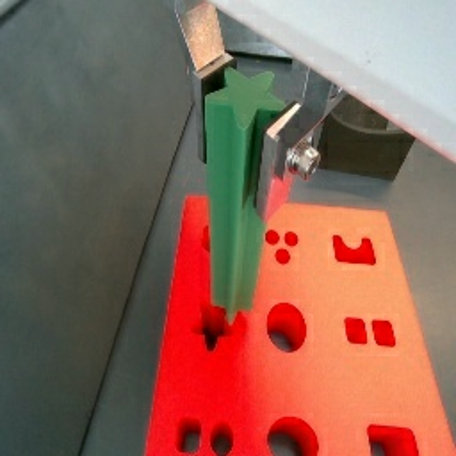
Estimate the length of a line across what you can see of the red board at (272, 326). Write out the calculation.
Physical span ~ 22.7 cm
Opposite edges: (166, 326), (419, 326)
Apparent span = 419 - 166 = 253 px
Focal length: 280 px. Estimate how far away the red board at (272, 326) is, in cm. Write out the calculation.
Distance = focal length * physical span / apparent span = 280 * 22.7 / 253 = 25.1 cm
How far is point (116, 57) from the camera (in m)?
0.369
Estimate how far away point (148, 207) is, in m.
0.357
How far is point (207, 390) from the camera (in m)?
0.222
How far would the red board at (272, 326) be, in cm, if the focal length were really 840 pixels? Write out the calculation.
Distance = focal length * physical span / apparent span = 840 * 22.7 / 253 = 75.4 cm
